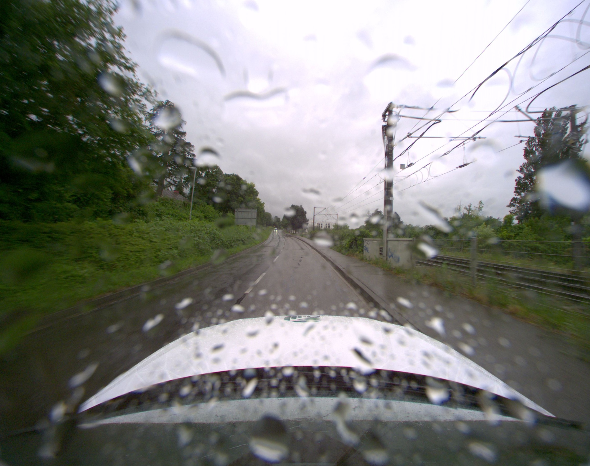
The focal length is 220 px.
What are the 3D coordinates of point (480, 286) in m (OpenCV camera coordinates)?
(3.54, 1.05, 4.31)

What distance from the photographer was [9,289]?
427 cm

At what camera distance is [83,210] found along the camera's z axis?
12348 mm

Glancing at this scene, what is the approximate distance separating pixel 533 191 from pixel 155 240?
73448 millimetres

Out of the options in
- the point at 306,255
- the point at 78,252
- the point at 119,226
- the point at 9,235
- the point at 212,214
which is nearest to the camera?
the point at 9,235

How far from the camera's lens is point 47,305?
4126mm

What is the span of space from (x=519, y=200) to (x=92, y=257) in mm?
78529

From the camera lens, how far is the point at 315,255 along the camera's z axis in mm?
15141

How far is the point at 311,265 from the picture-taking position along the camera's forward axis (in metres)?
10.5

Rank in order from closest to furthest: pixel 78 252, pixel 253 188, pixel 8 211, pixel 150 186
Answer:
pixel 8 211 < pixel 78 252 < pixel 150 186 < pixel 253 188

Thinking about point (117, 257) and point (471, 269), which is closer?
point (471, 269)

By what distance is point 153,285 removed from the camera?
6834 millimetres

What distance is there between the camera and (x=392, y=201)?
952 cm

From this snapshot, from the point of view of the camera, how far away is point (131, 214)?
15783mm

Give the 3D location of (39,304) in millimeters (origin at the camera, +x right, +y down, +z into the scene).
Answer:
(-4893, 1354, 4152)

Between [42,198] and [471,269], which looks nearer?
[471,269]

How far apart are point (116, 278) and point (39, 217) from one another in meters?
7.67

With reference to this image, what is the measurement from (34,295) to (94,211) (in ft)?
35.0

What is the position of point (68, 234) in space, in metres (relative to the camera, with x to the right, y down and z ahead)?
(-7.40, 0.10, 7.10)

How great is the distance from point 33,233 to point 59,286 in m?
2.60

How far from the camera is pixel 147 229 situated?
10387 mm

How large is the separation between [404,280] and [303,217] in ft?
228

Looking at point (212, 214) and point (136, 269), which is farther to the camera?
point (212, 214)
